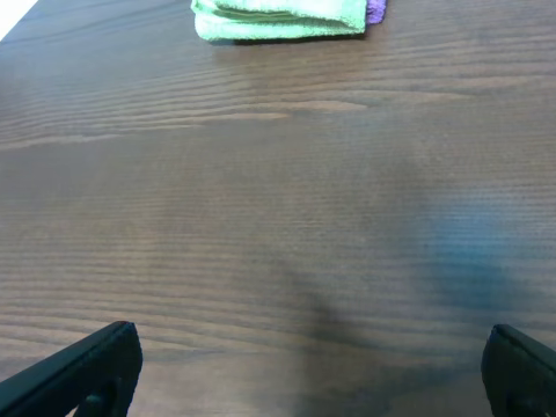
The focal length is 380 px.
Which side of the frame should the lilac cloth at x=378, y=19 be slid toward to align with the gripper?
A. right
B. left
B. left
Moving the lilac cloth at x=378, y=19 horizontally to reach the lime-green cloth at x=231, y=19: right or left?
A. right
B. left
B. left
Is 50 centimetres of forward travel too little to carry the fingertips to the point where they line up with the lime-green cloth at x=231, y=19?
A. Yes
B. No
B. No
